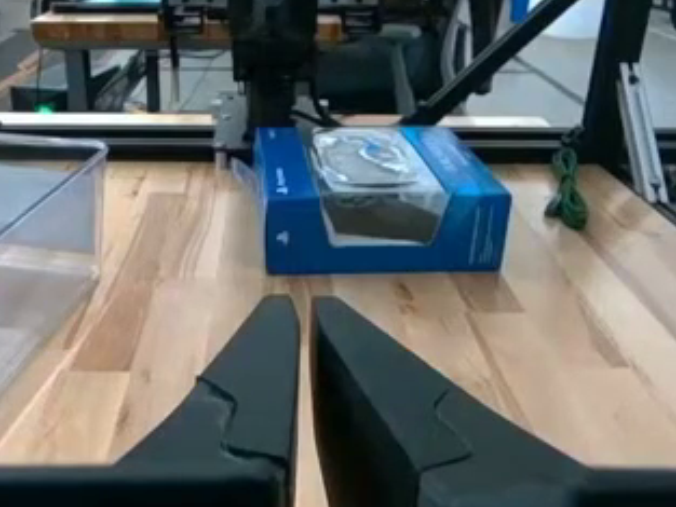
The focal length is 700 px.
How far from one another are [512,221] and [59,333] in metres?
0.388

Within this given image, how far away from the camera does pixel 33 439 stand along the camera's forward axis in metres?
0.357

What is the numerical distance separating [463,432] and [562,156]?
70.8cm

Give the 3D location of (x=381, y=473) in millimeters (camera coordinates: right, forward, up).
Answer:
(4, 70, -21)

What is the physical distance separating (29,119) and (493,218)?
0.553m

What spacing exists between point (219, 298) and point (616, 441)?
257 mm

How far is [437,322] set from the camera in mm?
477

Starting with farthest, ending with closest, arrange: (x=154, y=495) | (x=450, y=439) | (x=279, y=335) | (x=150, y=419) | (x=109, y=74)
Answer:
1. (x=109, y=74)
2. (x=150, y=419)
3. (x=279, y=335)
4. (x=450, y=439)
5. (x=154, y=495)

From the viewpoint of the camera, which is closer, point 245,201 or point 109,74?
point 245,201

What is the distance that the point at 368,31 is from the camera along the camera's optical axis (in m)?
0.698

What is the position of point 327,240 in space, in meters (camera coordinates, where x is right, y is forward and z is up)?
(-0.009, 0.515, 0.010)

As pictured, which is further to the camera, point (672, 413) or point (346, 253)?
point (346, 253)

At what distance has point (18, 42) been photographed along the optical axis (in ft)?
14.167

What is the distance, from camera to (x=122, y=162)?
2.323 ft

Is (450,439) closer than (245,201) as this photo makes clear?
Yes

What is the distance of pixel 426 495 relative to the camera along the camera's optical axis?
0.059 meters

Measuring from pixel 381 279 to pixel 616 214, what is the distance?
25.5cm

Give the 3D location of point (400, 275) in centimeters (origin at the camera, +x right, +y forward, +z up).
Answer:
(4.5, 53.1, -1.5)

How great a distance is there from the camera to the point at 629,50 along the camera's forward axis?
0.716 metres

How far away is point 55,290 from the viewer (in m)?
0.454

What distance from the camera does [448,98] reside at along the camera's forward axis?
2.344 ft

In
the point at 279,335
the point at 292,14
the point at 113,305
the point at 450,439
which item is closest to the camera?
the point at 450,439

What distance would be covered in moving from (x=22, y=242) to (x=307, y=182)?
8.23 inches
